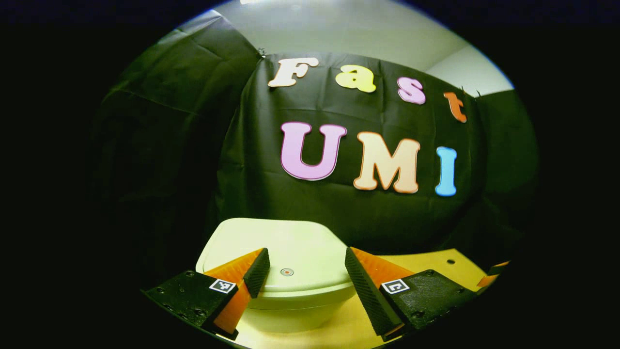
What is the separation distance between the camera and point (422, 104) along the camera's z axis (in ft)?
1.922

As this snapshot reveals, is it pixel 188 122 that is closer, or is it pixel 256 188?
pixel 188 122

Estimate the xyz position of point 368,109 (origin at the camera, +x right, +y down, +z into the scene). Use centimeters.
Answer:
(29.2, -37.5, 65.4)

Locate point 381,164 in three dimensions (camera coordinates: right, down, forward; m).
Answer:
(0.326, -0.061, 0.640)

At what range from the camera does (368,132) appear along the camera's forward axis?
0.652m

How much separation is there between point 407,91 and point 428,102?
5.57 inches

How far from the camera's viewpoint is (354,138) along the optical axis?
660 mm

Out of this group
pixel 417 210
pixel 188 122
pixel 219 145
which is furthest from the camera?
pixel 219 145

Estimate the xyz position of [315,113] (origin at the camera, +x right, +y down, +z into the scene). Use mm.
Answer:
(24, -344, 685)

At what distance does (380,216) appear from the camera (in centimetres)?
65.0

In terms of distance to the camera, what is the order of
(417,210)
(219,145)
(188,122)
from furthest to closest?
(219,145) → (417,210) → (188,122)

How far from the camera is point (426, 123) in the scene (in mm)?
586

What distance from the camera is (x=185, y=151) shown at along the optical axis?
48.7 cm

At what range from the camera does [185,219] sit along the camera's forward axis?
530 millimetres

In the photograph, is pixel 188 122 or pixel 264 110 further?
pixel 264 110

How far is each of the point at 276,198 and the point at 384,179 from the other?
526 mm

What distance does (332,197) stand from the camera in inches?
27.13

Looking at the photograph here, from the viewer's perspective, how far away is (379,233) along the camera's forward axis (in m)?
0.656

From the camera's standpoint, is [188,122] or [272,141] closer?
[188,122]

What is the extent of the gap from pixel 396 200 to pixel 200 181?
957 mm

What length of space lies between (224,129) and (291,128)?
1.237ft

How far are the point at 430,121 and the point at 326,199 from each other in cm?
73.6

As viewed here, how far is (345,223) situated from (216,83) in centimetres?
101.0
